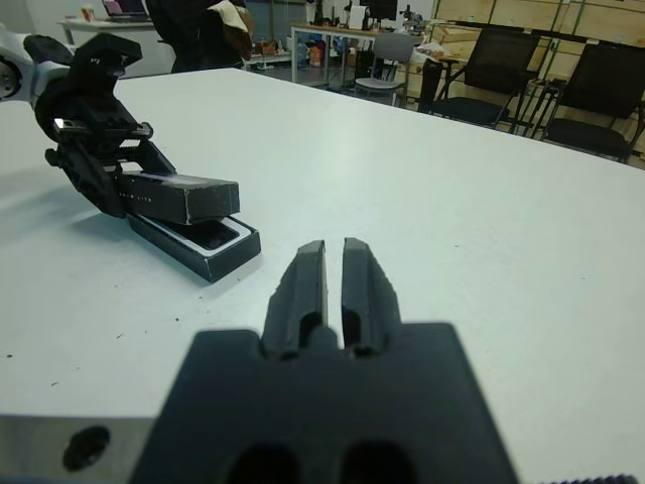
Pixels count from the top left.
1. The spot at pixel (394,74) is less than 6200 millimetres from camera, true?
yes
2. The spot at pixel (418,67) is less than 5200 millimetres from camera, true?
yes
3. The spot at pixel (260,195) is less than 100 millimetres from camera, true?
no
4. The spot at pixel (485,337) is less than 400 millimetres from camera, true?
yes
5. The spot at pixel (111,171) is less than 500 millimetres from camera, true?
yes
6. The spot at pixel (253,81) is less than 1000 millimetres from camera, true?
yes
